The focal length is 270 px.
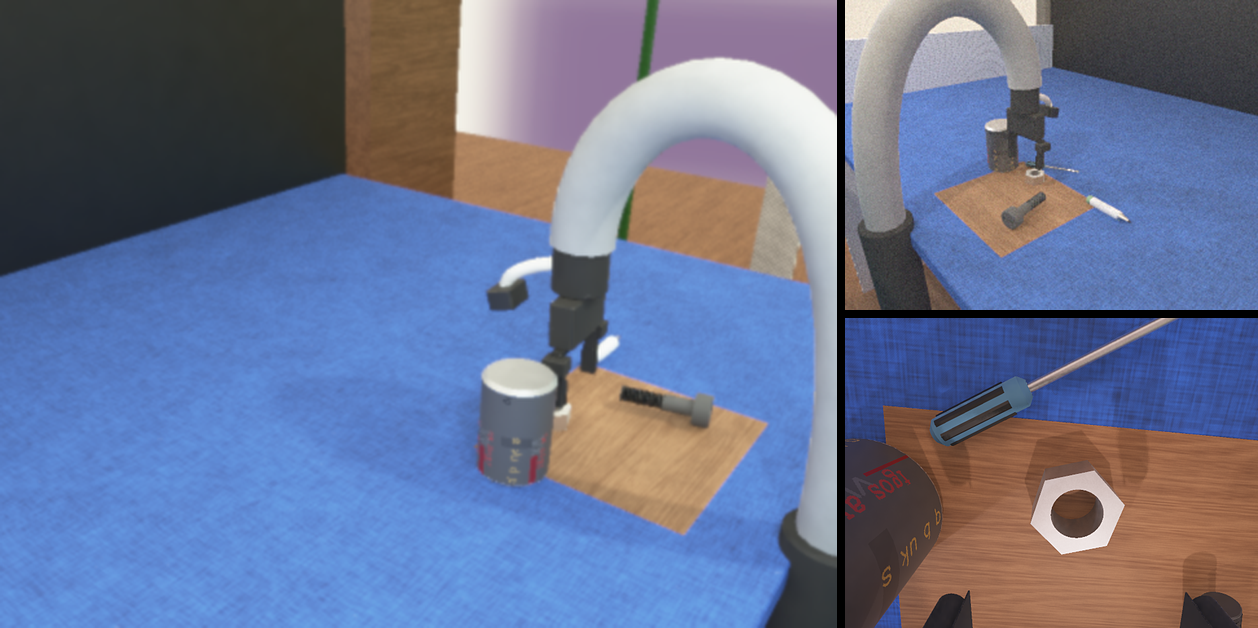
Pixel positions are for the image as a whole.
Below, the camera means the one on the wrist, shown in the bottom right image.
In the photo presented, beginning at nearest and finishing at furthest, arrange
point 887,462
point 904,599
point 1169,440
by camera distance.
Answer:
point 887,462 → point 1169,440 → point 904,599

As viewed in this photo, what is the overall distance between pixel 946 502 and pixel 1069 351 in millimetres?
98

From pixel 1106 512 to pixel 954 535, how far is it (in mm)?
85

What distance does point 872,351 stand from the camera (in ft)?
0.400

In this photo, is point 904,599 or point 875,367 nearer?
point 875,367

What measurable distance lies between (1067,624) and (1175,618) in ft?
0.226

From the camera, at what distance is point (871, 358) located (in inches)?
4.83

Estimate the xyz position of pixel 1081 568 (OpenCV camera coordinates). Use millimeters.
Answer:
(17, 55, 156)

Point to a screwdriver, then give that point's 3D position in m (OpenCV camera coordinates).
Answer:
[1019,391], at (-0.013, -0.034, 0.114)

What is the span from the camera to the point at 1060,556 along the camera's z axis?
0.503 ft

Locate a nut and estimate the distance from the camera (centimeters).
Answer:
(1082, 527), 13.6 centimeters

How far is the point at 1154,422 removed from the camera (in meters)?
0.134

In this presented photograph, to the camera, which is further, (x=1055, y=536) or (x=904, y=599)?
(x=904, y=599)

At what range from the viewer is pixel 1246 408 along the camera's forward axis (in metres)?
0.133

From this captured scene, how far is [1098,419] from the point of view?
5.23 inches

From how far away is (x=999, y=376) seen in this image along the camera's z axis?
12.6cm

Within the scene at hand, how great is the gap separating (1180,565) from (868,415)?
18.5 centimetres

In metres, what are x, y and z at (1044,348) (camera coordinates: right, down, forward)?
(-0.003, -0.057, 0.123)

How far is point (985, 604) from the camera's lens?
162mm
